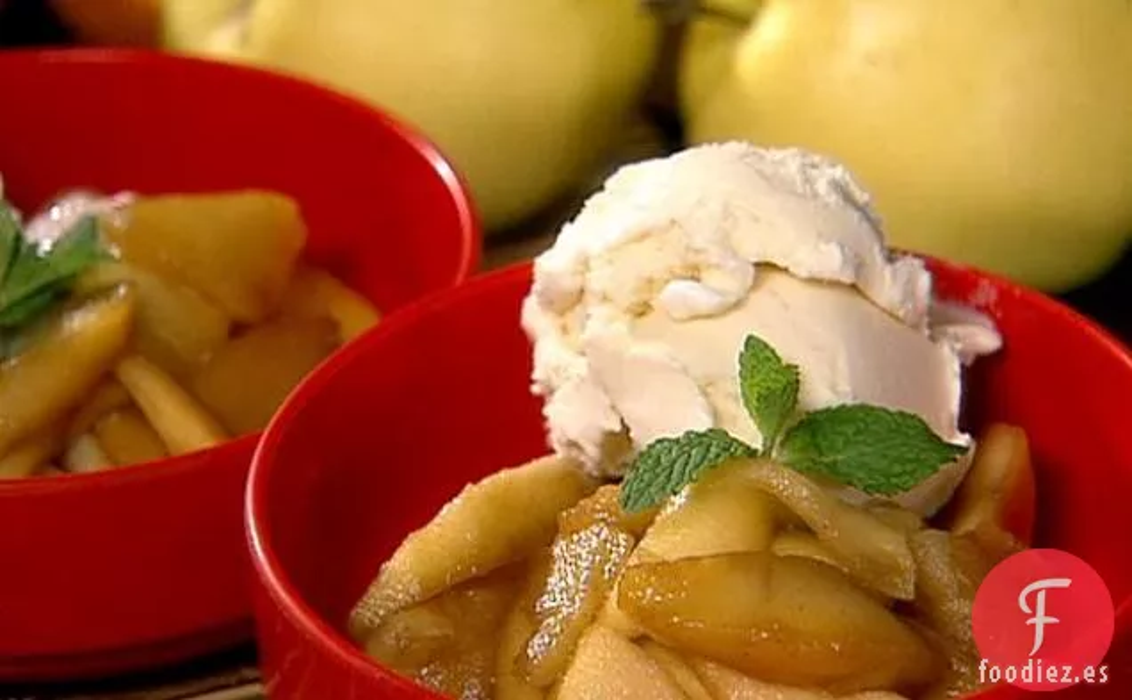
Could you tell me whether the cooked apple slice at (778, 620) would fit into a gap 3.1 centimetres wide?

yes

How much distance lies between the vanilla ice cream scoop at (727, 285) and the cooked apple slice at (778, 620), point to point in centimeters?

roughly 6.5 centimetres

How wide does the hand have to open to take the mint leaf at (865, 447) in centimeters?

roughly 1.1 centimetres

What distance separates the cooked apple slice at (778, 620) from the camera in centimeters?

roughly 37.0 centimetres

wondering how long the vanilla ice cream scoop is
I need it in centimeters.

roughly 6.7 centimetres

